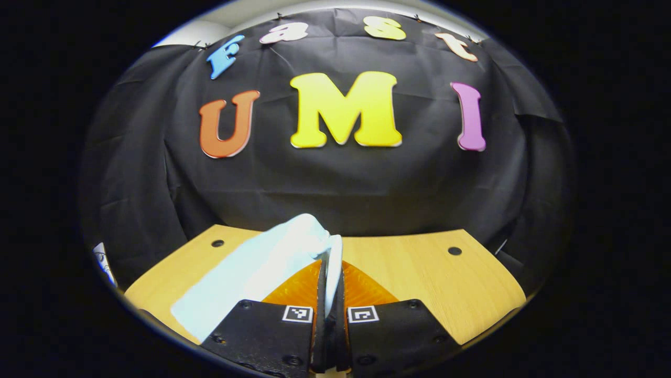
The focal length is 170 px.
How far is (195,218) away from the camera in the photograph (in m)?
0.600

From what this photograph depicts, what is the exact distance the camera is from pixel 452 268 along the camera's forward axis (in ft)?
1.129

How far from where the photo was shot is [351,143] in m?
0.484

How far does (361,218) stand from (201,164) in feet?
2.279

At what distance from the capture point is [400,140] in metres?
0.465

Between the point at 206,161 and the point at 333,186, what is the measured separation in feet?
1.780

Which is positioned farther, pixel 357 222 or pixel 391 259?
pixel 357 222

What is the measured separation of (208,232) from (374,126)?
780mm

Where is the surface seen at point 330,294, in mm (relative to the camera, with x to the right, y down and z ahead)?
(-2, 69, 83)

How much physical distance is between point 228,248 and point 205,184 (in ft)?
1.069

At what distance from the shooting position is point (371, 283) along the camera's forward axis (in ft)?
0.301

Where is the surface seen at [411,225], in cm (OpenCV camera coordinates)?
(27.5, 13.5, 54.1)

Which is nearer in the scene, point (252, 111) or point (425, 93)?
point (425, 93)

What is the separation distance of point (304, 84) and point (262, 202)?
0.489 m

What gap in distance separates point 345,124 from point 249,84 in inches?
16.88

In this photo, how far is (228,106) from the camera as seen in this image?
480mm

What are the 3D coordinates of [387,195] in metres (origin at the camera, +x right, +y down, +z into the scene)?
(0.168, 0.011, 0.516)

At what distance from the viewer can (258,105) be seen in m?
0.475

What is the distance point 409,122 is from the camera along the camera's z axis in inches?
17.57

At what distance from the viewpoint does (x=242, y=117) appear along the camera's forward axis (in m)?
0.489

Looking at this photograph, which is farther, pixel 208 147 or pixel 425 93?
pixel 208 147
